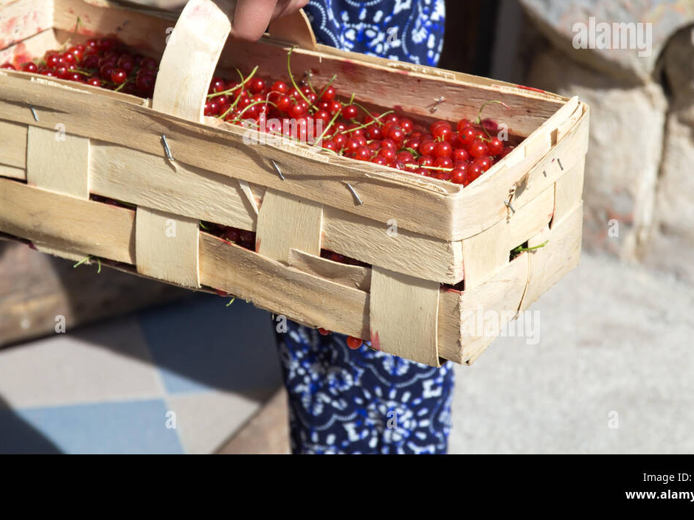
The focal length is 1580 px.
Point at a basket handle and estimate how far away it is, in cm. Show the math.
Location: (208, 46)
Endpoints: (152, 104), (302, 12)
Apparent span = sqrt((302 - 152)**2 + (104 - 12)**2) = 176 px
Actual span ~ 9.6 cm
Distance from the camera = focal length * actual span / apparent span = 1580 * 9.6 / 176 = 86.2 cm
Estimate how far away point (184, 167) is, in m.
0.866
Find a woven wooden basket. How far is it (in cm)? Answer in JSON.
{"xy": [234, 177], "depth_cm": 85.3}
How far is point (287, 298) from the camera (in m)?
0.867
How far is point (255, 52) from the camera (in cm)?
98.2
